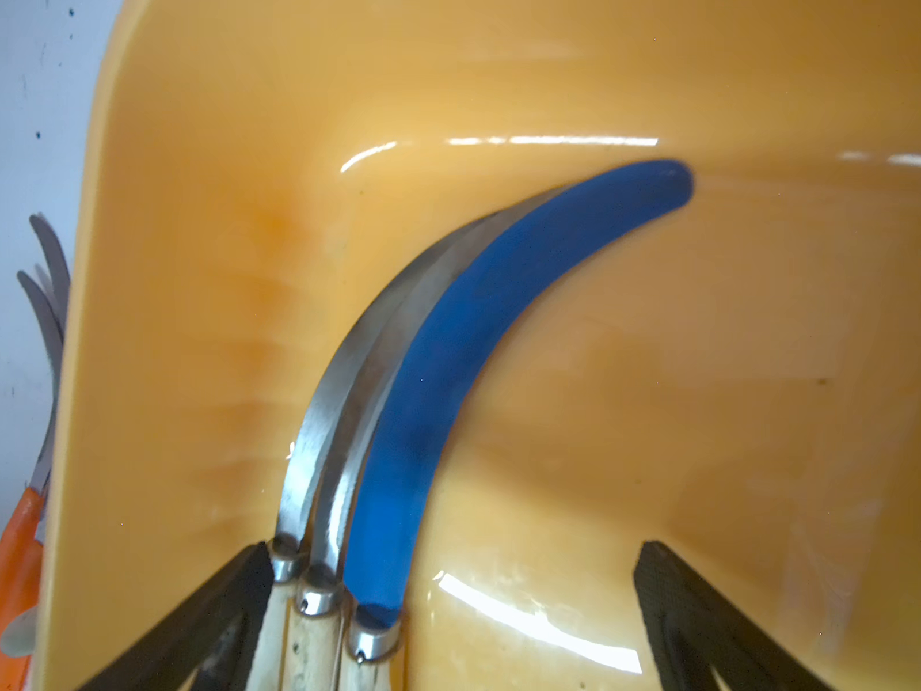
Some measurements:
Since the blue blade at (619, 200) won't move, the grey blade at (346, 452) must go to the right in the image to meet it.
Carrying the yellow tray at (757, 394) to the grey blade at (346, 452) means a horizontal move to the left in the frame.
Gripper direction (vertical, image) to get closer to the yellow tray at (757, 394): up.
